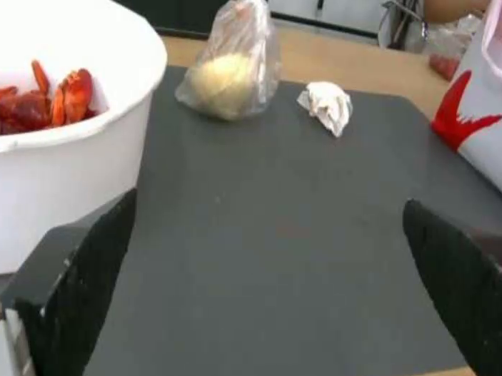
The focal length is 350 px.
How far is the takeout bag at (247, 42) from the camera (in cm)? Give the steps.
True size ≈ 8.1 cm
Opposite edges: (212, 26), (279, 58)
Apparent size = √((279 - 212)² + (58 - 26)²) = 74 px
Distance = focal length · true size / apparent size = 350 · 8.1 / 74 = 38.3 cm
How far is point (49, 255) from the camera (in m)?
0.089
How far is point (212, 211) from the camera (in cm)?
31.9
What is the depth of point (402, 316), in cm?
28.1
